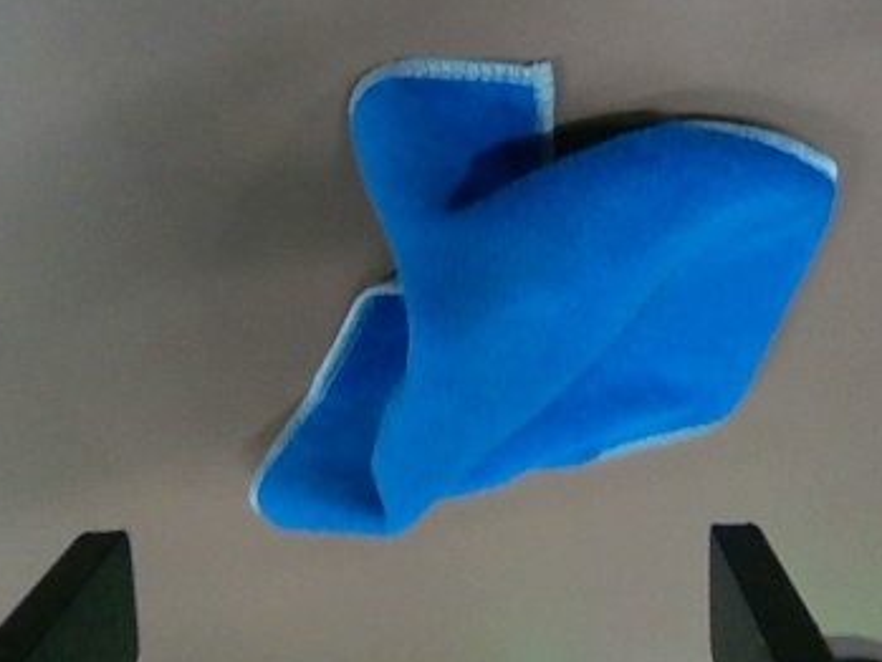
[request] How far in the gripper's pointing direction does the blue cloth @ (549, 324) lie beyond the fingertips? Measure in inches.
[reply] To be level with the blue cloth @ (549, 324), the gripper must still advance 5.2 in.
[request] What's the lateral misalignment of the blue cloth @ (549, 324) relative to the jaws? Measure in inches.
[reply] To be in line with the blue cloth @ (549, 324), the fingertips should slide 1.2 in to the right.
